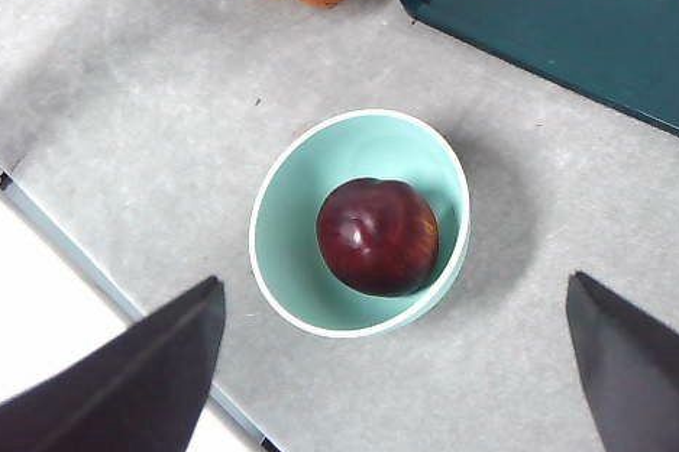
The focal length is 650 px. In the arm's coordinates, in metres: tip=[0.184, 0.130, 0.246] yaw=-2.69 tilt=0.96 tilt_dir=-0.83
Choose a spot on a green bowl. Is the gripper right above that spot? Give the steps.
Green bowl: at (378, 144)
Going straight down, the gripper lands at: (572, 433)
Offset right in the image ≈ -0.086 m
Offset up in the image ≈ 0.151 m
Image right, in the arm's axes = (cos(yaw), sin(yaw)) = (cos(-2.69), sin(-2.69)) = (-0.900, -0.436)
Image up, in the arm's axes = (-sin(yaw), cos(yaw)) = (0.436, -0.900)
Move = offset right × image right + offset up × image up = -0.086 × (-0.900, -0.436) + 0.151 × (0.436, -0.900) = (0.143, -0.098) m
Target = tip + move = (0.184, 0.130) + (0.143, -0.098) = (0.327, 0.032) m
Length of the move = √(0.143² + (-0.098)²) = 0.173 m
Lined up (within 0.02 m)? 0.173 ≥ 0.02, so no
